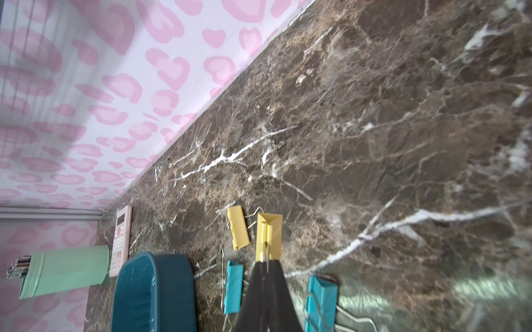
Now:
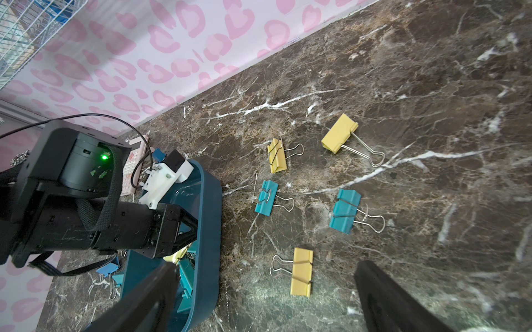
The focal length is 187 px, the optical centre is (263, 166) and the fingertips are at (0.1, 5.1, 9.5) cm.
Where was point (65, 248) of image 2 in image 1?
out of view
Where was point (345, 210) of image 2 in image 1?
[317, 316]
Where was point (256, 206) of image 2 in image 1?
[224, 297]
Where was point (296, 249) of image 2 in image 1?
out of view
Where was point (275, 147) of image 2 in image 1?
[231, 219]
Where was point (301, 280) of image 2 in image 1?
out of view
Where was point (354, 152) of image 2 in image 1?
[320, 216]
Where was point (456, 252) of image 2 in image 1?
out of view
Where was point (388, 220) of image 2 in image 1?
[380, 327]
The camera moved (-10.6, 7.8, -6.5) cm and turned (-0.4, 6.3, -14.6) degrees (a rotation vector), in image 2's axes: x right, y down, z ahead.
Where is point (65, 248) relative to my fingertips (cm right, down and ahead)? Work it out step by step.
Match in image 1: out of view, so can't triangulate
Depth by eye ≈ 19.2 cm
Right of the camera ≈ -20.5 cm
Down from the camera ≈ 7.9 cm
Offset = (right, down, depth) − fingertips = (-20.5, 7.9, 19.2) − (0.1, 5.1, 9.5) = (-20.6, 2.8, 9.7) cm
Would the fingertips close on that exact spot? no
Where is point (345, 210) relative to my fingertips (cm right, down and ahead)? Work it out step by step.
Match in image 1: (317, 316)
Lens distortion: small
With the camera's turn undone = (317, 316) rotated by (0.4, -6.3, 14.6) degrees = (257, 318)
Shift in y = 318 − 210 = 108 px
Pixels from centre = 318 − 166 = 152 px
Depth = (focal length × move down − pixels from centre × move ahead) / shift = (187 × 7.8 − 152 × (-6.5)) / 108 = (1458.6 − (-988)) / 108 = 2446.6 / 108 = 22.7 cm
Right of the camera ≈ 10.0 cm
Down from the camera ≈ 5.0 cm
Offset = (right, down, depth) − fingertips = (10.0, 5.0, 22.7) − (0.1, 5.1, 9.5) = (9.9, -0.1, 13.2) cm
Would the fingertips close on that exact spot? no
